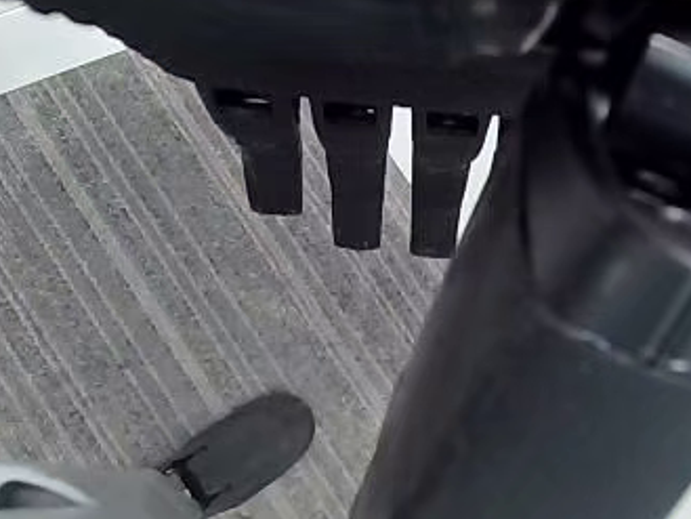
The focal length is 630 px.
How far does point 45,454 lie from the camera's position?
2.056 ft

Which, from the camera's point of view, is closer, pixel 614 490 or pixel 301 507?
pixel 614 490

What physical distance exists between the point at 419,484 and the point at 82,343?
0.638 m

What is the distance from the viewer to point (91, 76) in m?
0.741

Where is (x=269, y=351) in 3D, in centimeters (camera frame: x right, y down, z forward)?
(-7.2, 9.1, 66.4)

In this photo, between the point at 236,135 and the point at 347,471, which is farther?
the point at 347,471

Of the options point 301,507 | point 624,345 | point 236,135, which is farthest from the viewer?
point 301,507

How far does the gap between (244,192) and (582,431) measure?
67.3 cm

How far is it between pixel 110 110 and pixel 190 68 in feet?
2.308

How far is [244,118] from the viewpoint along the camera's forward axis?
109 mm

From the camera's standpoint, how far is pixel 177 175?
2.344 feet

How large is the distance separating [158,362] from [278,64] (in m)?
0.617

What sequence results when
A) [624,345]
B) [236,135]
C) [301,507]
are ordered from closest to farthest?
[624,345] → [236,135] → [301,507]

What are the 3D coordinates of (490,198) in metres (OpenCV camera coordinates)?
(0.014, -0.006, 0.062)

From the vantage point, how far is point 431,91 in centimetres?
7.1

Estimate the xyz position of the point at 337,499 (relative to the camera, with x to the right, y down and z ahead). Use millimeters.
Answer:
(-6, 227, 625)

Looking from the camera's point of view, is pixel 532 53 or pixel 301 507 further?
pixel 301 507

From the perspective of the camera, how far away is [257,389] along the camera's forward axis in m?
0.652

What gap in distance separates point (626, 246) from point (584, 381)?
13 millimetres

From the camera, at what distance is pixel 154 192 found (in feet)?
2.319

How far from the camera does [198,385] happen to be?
0.651 m

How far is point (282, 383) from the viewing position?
655 millimetres

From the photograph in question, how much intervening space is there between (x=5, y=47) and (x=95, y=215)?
16.5cm
